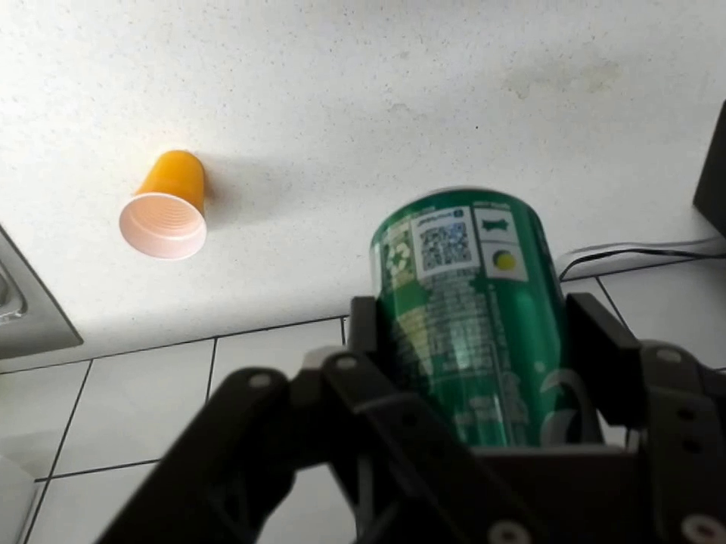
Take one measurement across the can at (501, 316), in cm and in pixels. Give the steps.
Real size: about 4.7 cm
Edges: (395, 346), (562, 300)
Size in pixels = sqrt((562 - 395)^2 + (346 - 300)^2) = 173 px
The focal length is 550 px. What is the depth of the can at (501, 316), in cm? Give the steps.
Depth = focal length * real size / size in pixels = 550 * 4.7 / 173 = 14.9 cm
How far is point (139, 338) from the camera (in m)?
0.861
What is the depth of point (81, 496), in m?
0.704
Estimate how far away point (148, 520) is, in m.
0.079
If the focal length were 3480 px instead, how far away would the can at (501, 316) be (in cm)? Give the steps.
Depth = focal length * real size / size in pixels = 3480 * 4.7 / 173 = 94.5 cm
